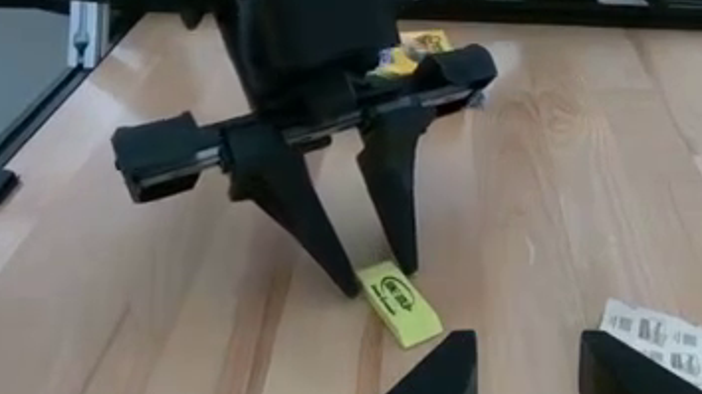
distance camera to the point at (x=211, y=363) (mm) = 283
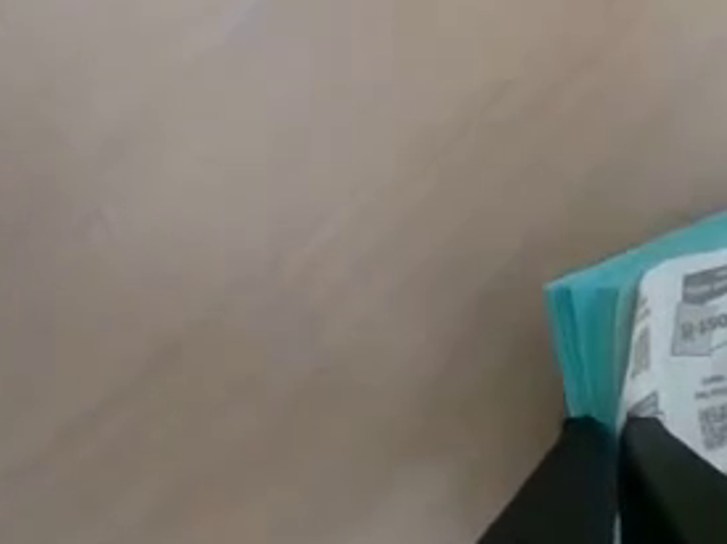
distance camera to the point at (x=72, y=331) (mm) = 98
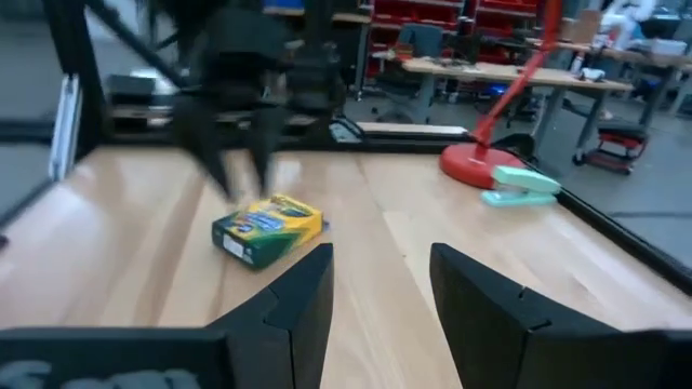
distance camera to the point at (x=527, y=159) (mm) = 658
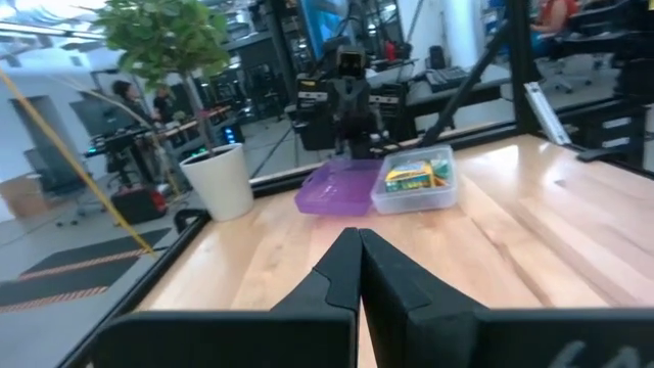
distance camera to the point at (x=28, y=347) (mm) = 2125
